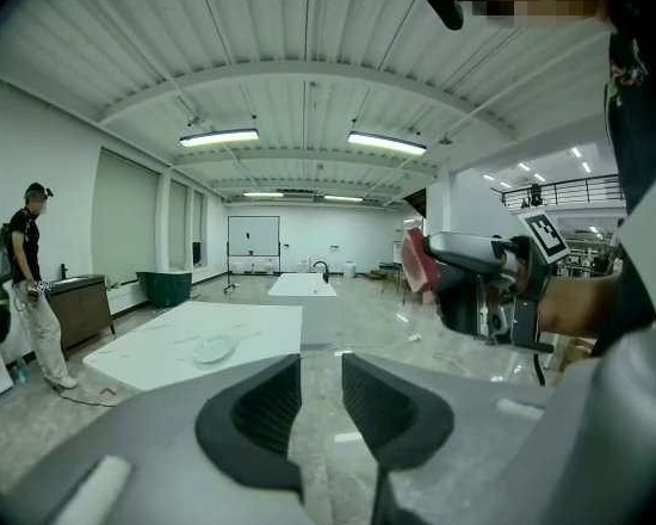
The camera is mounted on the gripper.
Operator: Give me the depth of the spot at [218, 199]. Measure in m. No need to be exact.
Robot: 5.15 meters
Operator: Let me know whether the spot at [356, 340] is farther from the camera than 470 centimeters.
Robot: No
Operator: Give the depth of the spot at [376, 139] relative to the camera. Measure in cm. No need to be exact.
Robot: 219 centimeters
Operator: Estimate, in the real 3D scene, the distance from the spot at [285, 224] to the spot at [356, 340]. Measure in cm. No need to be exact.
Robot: 409 centimeters
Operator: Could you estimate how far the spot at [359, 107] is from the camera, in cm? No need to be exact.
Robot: 194 centimeters
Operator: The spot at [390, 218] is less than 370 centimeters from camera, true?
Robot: No
